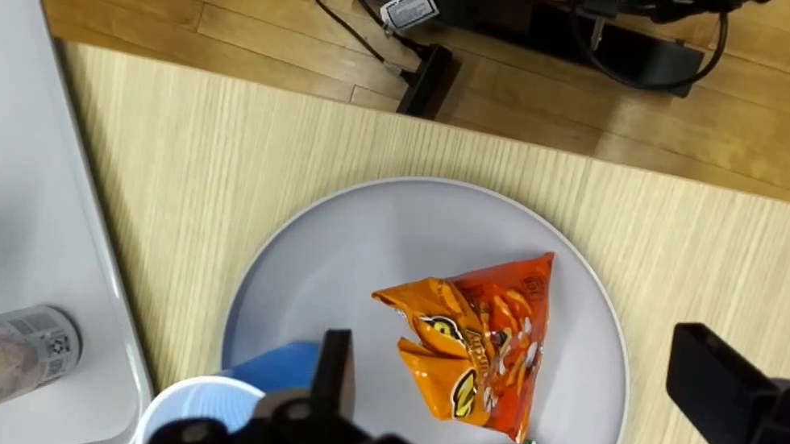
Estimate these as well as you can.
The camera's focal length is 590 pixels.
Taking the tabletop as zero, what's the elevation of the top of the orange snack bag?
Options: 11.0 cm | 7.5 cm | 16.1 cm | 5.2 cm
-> 7.5 cm
